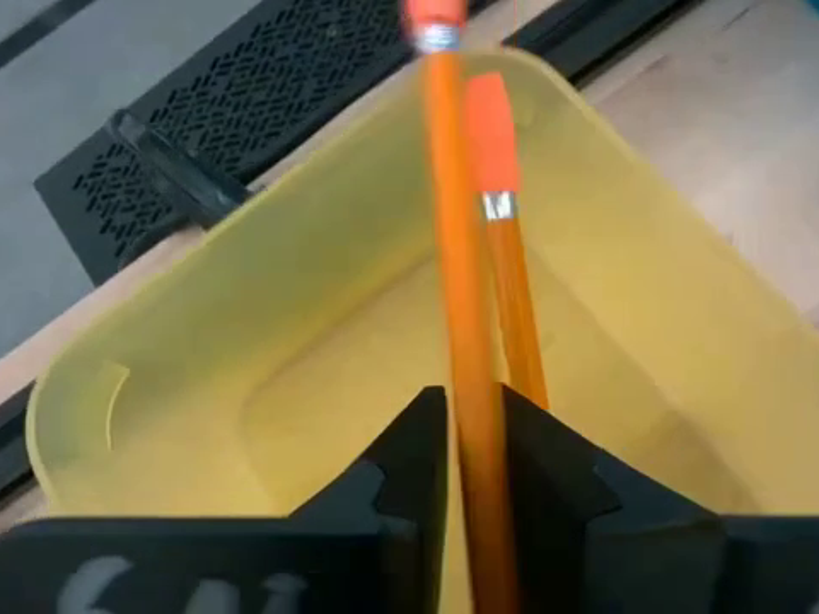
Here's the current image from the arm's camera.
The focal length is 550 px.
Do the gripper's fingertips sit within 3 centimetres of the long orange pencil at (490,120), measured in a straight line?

No.

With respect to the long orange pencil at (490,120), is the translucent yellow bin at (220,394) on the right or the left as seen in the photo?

left

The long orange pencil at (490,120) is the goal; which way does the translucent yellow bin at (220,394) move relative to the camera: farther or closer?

closer

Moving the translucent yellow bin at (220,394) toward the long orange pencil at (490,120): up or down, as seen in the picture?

up

